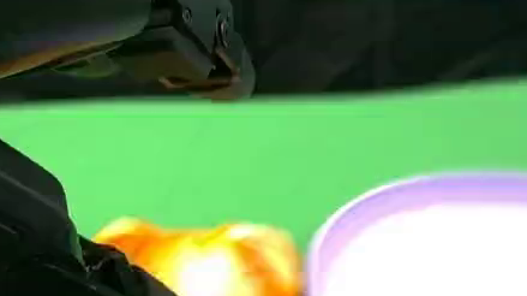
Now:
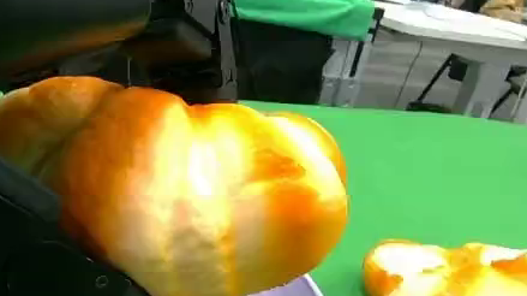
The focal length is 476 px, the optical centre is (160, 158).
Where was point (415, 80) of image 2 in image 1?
out of view
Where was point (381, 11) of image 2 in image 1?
out of view
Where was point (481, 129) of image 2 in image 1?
out of view
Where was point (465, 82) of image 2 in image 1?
out of view
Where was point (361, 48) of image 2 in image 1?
out of view
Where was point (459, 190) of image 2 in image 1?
out of view
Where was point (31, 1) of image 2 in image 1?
on the gripper
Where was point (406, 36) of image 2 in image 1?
out of view
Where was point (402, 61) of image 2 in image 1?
out of view
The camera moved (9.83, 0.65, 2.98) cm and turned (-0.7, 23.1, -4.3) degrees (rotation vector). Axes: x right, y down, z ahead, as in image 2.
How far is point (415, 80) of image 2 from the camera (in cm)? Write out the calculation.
Match in image 1: out of view, so can't triangulate
Estimated depth ≈ 301.3 cm
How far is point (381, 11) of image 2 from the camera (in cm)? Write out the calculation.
Match in image 1: out of view, so can't triangulate
Estimated depth ≈ 83.5 cm
